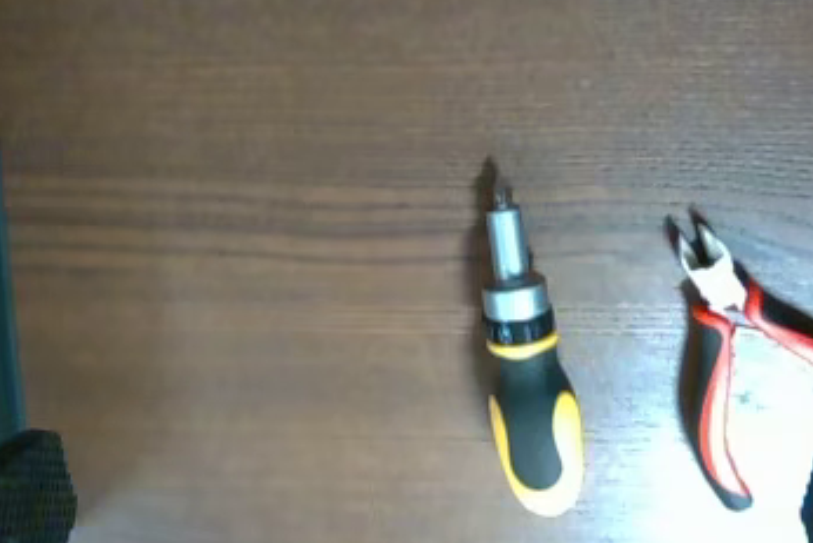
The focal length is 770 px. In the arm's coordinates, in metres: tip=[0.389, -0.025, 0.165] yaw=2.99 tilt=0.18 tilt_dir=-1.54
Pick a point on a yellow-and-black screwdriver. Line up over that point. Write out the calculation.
Yellow-and-black screwdriver: at (534, 407)
Going straight down, the gripper lands at: (455, 170)
Offset right in the picture: about 0.028 m
Offset up in the picture: about -0.074 m
Picture right, in the arm's axes = (cos(yaw), sin(yaw)) = (cos(2.99), sin(2.99)) = (-0.989, 0.151)
Picture up, in the arm's axes = (-sin(yaw), cos(yaw)) = (-0.151, -0.989)
Move = offset right * picture right + offset up * picture up = 0.028 * (-0.989, 0.151) + (-0.074) * (-0.151, -0.989) = (-0.017, 0.077) m
New position = tip + move = (0.389, -0.025) + (-0.017, 0.077) = (0.372, 0.052) m
Length of the move = sqrt((-0.017)^2 + 0.077^2) = 0.079 m
Lined up already (within 0.02 m)? 0.079 >= 0.02, so no
